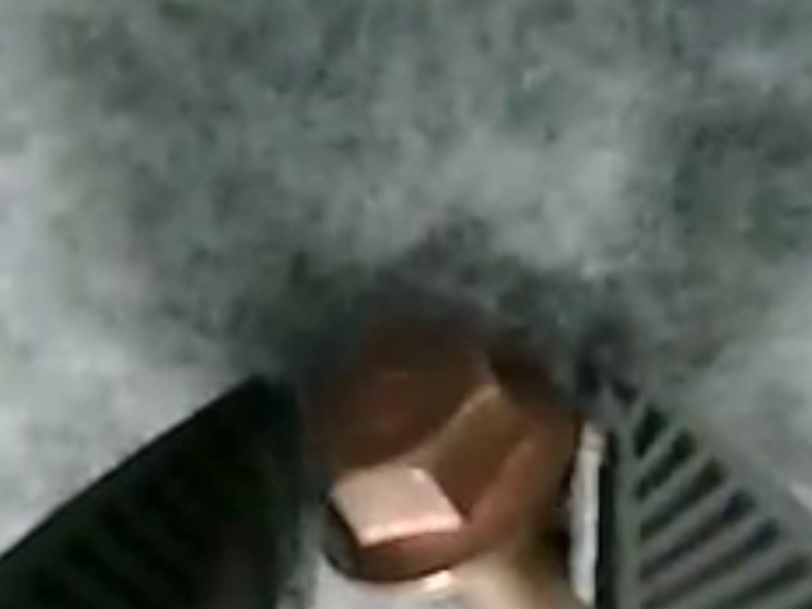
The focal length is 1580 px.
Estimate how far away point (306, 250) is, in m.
0.117
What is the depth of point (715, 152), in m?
0.116
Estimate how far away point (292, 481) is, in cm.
12.2
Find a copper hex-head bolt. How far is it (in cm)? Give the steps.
Position in the image: (442, 435)
Edge pixels: (332, 549), (549, 538)
Apparent span = sqrt((549 - 332)**2 + (549 - 538)**2) = 217 px
Real span ~ 1.7 cm
Distance = focal length * real span / apparent span = 1580 * 1.7 / 217 = 12.4 cm
